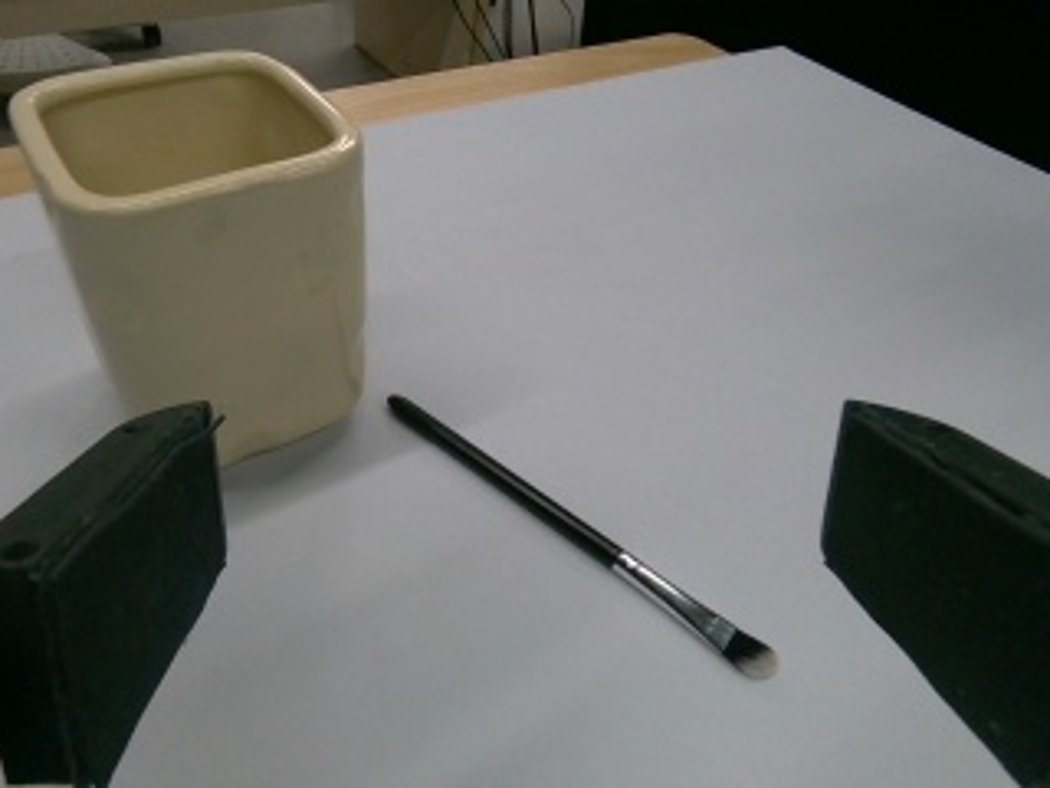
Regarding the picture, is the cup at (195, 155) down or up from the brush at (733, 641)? up
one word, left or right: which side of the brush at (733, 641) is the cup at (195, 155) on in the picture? left
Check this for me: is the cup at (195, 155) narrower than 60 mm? No.
